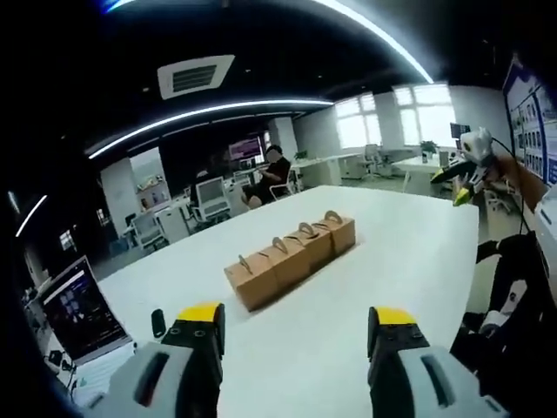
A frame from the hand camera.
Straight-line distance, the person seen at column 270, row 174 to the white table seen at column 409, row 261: 237 cm.
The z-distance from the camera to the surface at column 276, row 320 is 35 cm.
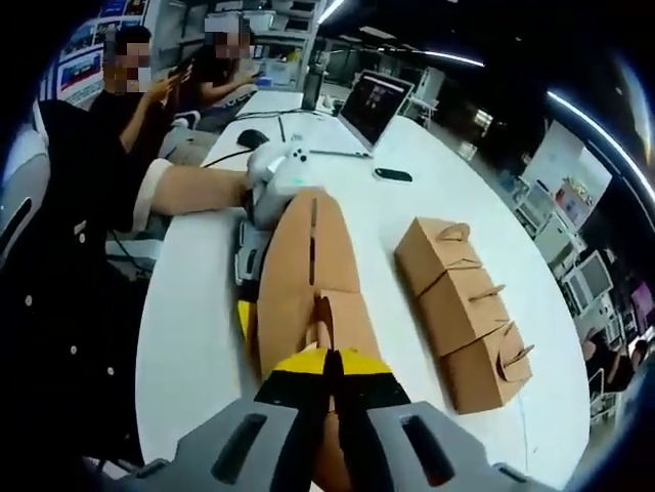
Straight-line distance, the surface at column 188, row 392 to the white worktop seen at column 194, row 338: 7 cm.
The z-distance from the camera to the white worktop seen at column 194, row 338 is 20 cm.
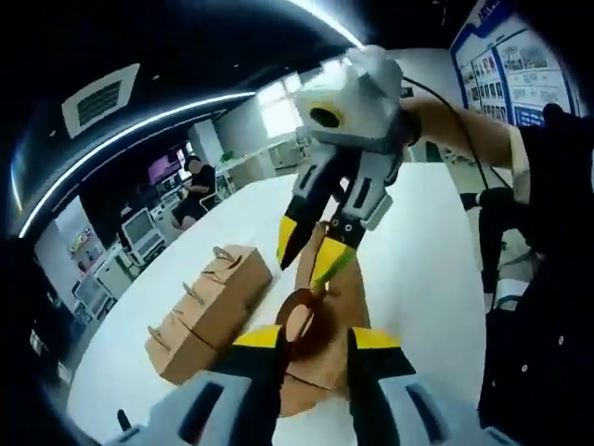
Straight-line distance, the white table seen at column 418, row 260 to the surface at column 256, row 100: 562 cm.
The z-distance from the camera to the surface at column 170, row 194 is 251 cm.
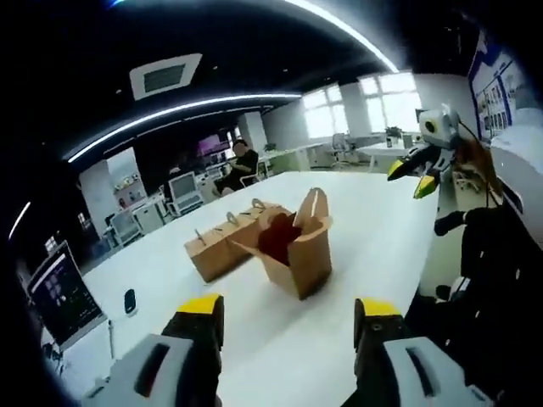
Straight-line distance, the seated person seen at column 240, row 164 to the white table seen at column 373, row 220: 244 cm.
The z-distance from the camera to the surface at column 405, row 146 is 183 cm.
